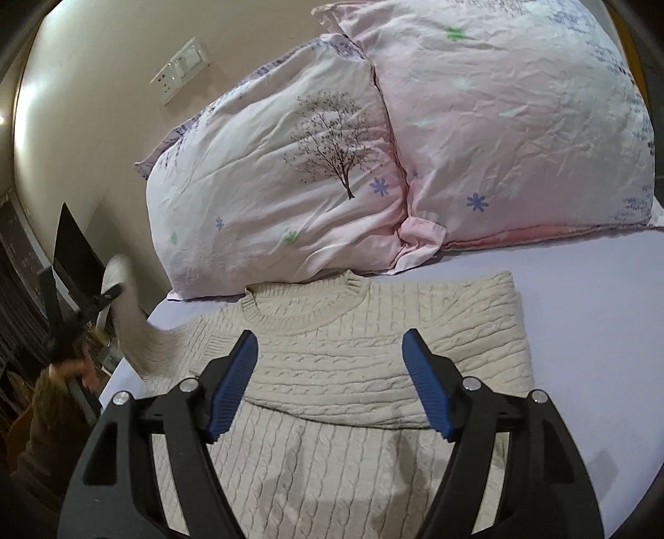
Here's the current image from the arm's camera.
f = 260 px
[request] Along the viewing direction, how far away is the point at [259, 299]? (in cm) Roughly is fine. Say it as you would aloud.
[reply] forty-one centimetres
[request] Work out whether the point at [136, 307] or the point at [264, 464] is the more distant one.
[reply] the point at [136, 307]
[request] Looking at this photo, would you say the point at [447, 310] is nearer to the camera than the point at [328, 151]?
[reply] yes
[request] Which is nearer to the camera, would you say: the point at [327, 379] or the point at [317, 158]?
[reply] the point at [327, 379]
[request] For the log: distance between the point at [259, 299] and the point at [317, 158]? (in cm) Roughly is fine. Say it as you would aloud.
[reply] twenty-four centimetres
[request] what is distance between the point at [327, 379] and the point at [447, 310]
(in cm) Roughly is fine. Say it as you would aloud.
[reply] fourteen centimetres
